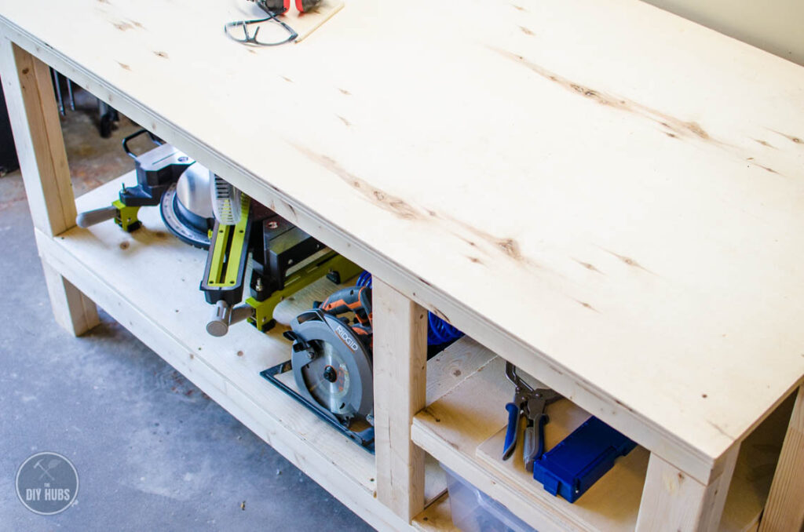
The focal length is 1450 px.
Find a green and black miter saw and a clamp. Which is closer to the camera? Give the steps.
Green and black miter saw: at (223, 235), depth ≈ 301.5 cm
Clamp: at (531, 416), depth ≈ 255.0 cm
Compare the depths: 255.0 < 301.5
Answer: clamp
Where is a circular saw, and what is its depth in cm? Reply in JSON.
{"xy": [335, 362], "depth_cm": 279.9}
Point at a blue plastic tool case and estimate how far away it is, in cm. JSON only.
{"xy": [580, 459], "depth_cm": 244.1}
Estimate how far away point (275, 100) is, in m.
2.679
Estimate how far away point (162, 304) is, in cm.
311.5
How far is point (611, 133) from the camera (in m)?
2.620
